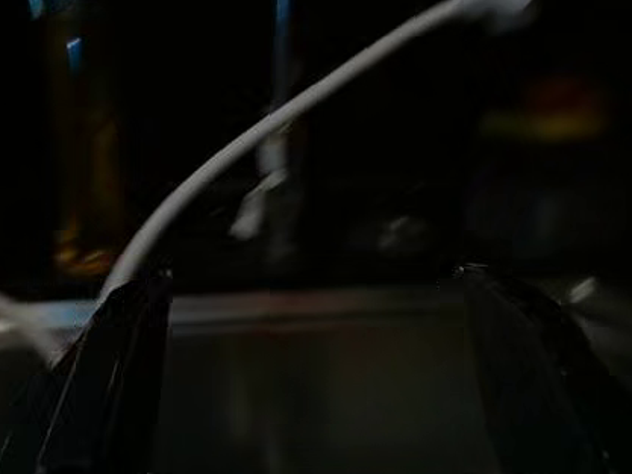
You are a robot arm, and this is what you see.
Prompt: distance camera the spot at pixel (479, 188)
I need it in centimetres. Round it.
Response: 57

Prompt: hey which is further back, the spot at pixel (52, 288) or the white hose seen at (285, 115)
Response: spot at pixel (52, 288)

Prompt: Which is at less depth: the spot at pixel (6, 462) or the spot at pixel (91, 144)?
Response: spot at pixel (6, 462)

Prompt: Does the spot at pixel (81, 180) lie beyond 20 cm of the camera? (Y/N)
Response: Y

Prompt: Along the viewing direction, how far away is the spot at pixel (96, 371) (centimetres)? Round it.
Response: 7

Prompt: Is the spot at pixel (523, 311) at less than 4 cm from the camera? (Y/N)
Response: N

